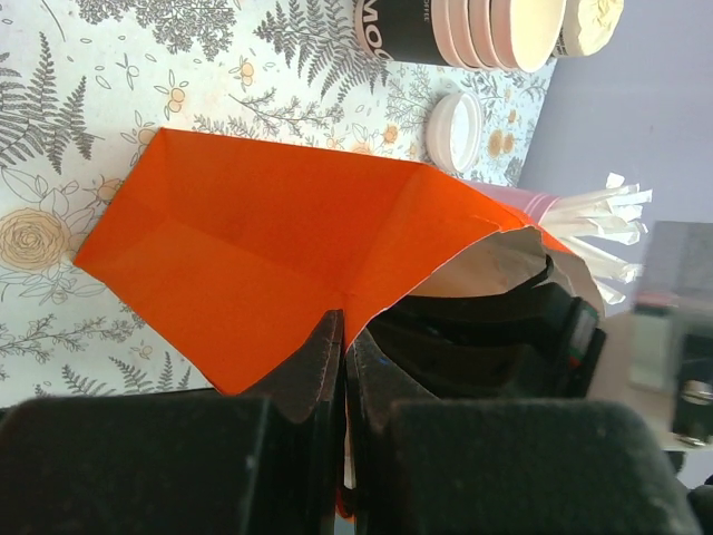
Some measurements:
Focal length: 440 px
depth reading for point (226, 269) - 7.7 in
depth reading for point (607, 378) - 5.7 in
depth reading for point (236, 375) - 6.5 in
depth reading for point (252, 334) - 6.7 in
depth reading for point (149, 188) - 10.4 in
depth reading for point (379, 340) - 7.9 in
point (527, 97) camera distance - 25.9 in
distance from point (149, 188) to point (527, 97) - 23.5 in
